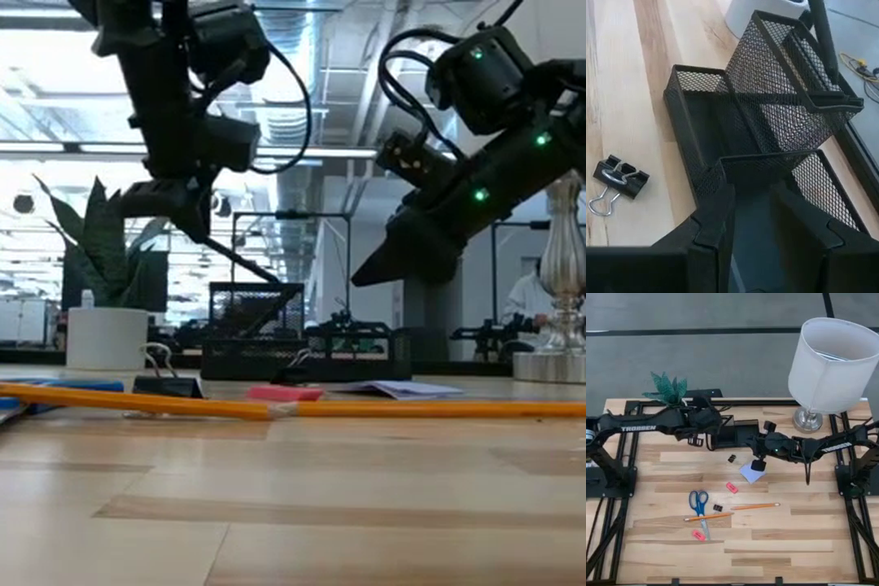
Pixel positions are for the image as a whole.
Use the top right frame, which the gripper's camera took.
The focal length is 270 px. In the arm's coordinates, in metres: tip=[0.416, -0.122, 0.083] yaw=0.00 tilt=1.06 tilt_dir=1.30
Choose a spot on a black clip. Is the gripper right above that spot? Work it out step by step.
Black clip: at (617, 183)
Spot straight below the gripper: (680, 252)
Offset right in the picture ≈ -0.051 m
Offset up in the picture ≈ 0.035 m
Picture right, in the arm's axes = (cos(yaw), sin(yaw)) = (cos(0.00), sin(0.00)) = (1.000, 0.000)
Picture up, in the arm's axes = (-sin(yaw), cos(yaw)) = (0.000, 1.000)
Move = offset right * picture right + offset up * picture up = -0.051 * (1.000, 0.000) + 0.035 * (0.000, 1.000) = (-0.051, 0.035) m
Goal = tip + move = (0.416, -0.122) + (-0.051, 0.035) = (0.365, -0.087) m
Distance to move = sqrt((-0.051)^2 + 0.035^2) = 0.062 m
Lined up (within 0.02 m)? 0.062 >= 0.02, so no
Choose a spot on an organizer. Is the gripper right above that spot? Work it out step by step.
Organizer: at (760, 106)
Spot straight below the gripper: (680, 252)
Offset right in the picture ≈ 0.037 m
Offset up in the picture ≈ 0.103 m
Picture right, in the arm's axes = (cos(yaw), sin(yaw)) = (cos(0.00), sin(0.00)) = (1.000, 0.000)
Picture up, in the arm's axes = (-sin(yaw), cos(yaw)) = (0.000, 1.000)
Move = offset right * picture right + offset up * picture up = 0.037 * (1.000, 0.000) + 0.103 * (0.000, 1.000) = (0.037, 0.103) m
Goal = tip + move = (0.416, -0.122) + (0.037, 0.103) = (0.453, -0.019) m
Distance to move = sqrt(0.037^2 + 0.103^2) = 0.109 m
Lined up (within 0.02 m)? 0.109 >= 0.02, so no
